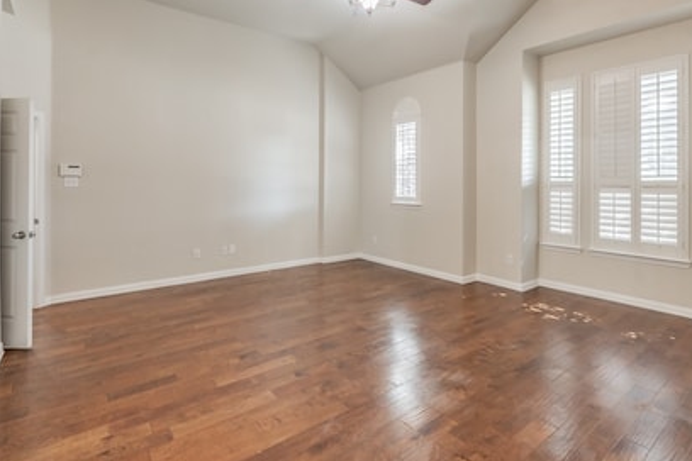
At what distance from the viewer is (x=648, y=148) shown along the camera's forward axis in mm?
4081

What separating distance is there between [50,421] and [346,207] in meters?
5.02

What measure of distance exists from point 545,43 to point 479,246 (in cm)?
265

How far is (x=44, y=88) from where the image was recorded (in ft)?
15.0

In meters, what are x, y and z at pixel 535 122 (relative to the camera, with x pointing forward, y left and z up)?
(5.03, -2.39, 1.37)

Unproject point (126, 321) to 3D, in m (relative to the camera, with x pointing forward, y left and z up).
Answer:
(4.25, 2.03, -0.81)

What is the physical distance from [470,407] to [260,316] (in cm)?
237

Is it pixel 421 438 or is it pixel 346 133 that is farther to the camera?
pixel 346 133

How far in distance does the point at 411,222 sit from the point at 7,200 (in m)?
4.57

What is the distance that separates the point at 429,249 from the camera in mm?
6032

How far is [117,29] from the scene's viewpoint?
4.88 metres

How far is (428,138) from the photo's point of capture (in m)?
5.91

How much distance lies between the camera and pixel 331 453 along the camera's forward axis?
2250 mm

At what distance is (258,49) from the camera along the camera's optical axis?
5904 mm

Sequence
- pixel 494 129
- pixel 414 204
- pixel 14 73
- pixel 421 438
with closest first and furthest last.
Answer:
1. pixel 421 438
2. pixel 14 73
3. pixel 494 129
4. pixel 414 204

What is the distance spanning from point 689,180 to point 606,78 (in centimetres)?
136

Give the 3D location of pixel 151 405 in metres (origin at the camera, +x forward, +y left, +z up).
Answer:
(2.75, 1.14, -1.02)

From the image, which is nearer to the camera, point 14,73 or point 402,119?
point 14,73

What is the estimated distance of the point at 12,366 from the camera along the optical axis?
3.33 meters

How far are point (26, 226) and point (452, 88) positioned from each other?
478 centimetres

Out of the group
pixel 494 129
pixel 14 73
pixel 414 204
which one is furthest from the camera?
pixel 414 204

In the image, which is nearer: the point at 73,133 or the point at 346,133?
the point at 73,133

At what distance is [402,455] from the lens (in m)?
2.21
